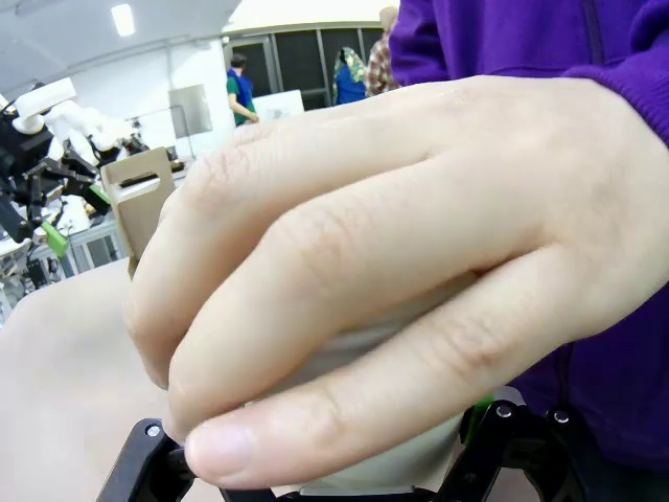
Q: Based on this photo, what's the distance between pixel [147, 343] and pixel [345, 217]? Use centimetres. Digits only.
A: 5.7
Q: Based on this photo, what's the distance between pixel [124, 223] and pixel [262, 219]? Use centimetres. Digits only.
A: 44.6
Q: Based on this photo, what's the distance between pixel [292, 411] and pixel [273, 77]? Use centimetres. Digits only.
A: 660.3
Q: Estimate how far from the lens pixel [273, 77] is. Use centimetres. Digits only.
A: 582.9
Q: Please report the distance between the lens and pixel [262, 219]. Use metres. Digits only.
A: 0.077
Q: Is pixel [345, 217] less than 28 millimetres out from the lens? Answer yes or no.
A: No.
